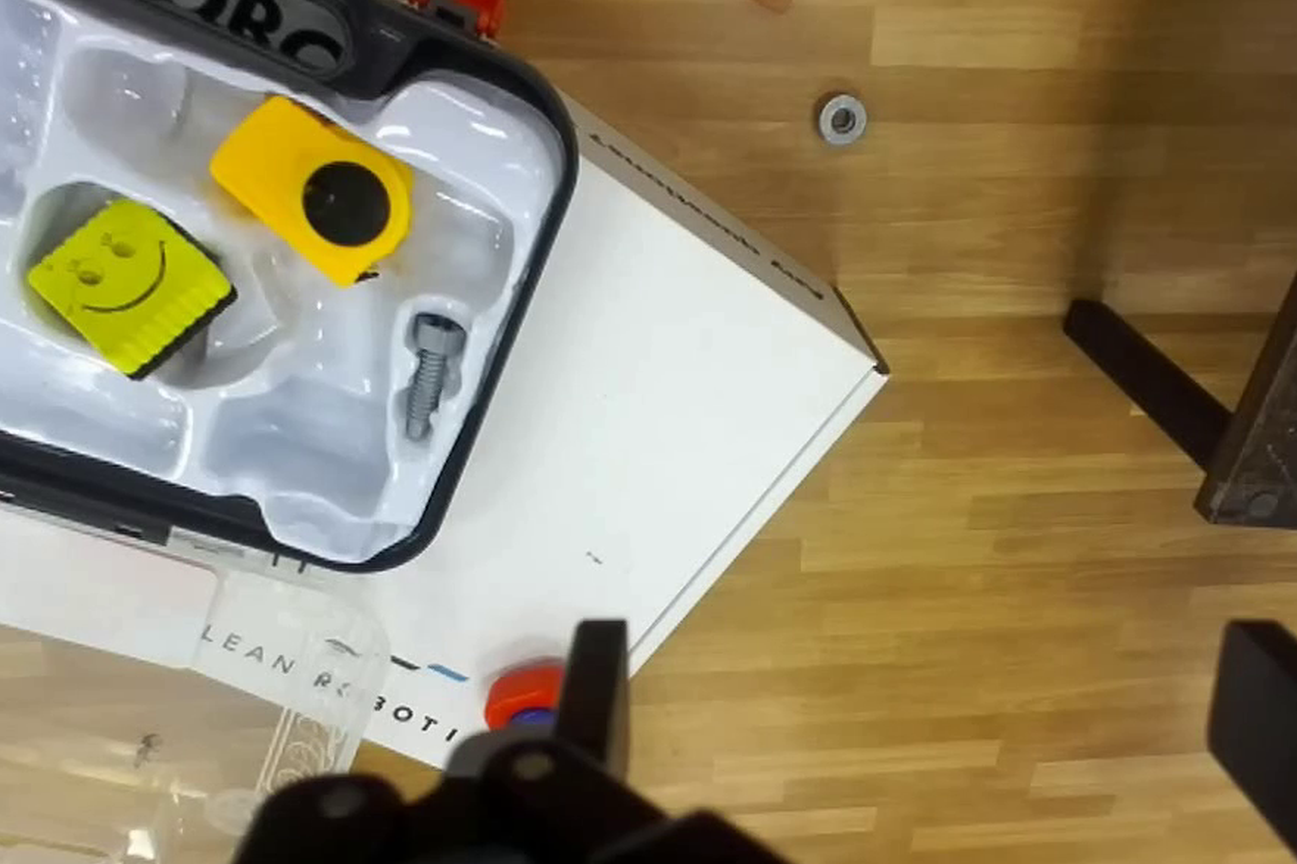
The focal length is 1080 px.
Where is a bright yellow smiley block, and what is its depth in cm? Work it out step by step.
Location: (131, 283)
Edge pixels: (79, 333), (185, 235)
Apparent size = sqrt((185 - 79)^2 + (333 - 235)^2) = 144 px
Actual size: about 5.3 cm
Distance from the camera = focal length * actual size / apparent size = 1080 * 5.3 / 144 = 39.8 cm
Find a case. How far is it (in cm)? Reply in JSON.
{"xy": [27, 769], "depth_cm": 61.9}
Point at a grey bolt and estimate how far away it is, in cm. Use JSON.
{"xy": [439, 337], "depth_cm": 42.9}
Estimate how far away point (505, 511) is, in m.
0.543
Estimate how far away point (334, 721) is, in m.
0.587
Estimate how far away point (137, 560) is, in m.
0.530
